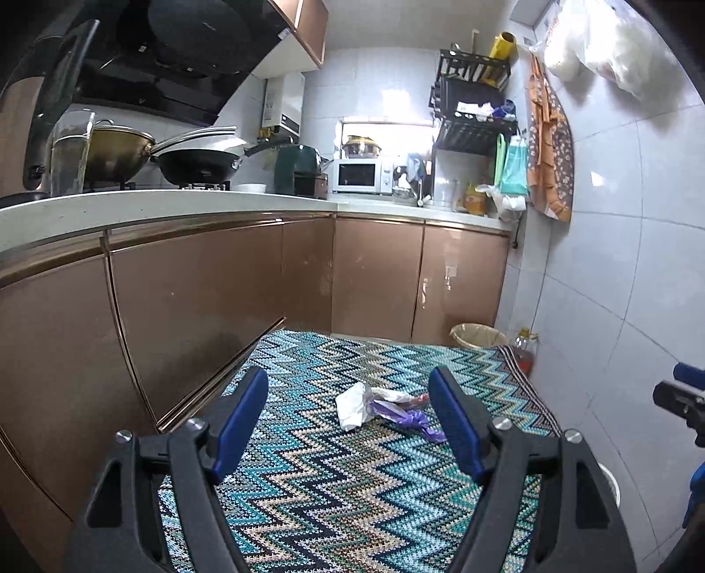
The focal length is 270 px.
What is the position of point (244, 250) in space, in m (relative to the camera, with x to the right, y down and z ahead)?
(-0.249, -0.108, 0.601)

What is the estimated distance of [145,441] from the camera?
59 millimetres

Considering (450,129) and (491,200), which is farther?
(491,200)

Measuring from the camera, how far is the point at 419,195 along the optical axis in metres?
1.637

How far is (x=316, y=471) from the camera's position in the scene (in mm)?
286

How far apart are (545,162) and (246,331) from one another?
4.170 feet

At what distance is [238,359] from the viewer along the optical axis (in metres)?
0.612

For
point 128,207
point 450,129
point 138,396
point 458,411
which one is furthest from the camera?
point 450,129

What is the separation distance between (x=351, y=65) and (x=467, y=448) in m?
2.374

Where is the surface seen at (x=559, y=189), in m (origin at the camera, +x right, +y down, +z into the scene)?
(0.851, -0.432, 0.783)

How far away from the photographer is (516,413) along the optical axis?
14.98 inches

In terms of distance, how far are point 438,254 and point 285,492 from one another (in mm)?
1244

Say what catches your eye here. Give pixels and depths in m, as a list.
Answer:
- zigzag cloth (334,498): 0.249 m
- purple bag scrap (407,417): 0.361 m
- crumpled white wrapper (352,407): 0.385 m

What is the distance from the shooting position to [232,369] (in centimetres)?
58.1

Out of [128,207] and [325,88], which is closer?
[128,207]

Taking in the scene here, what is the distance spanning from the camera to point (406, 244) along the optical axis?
1317 millimetres

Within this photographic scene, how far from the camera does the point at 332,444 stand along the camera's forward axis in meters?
0.335

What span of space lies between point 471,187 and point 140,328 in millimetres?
1809
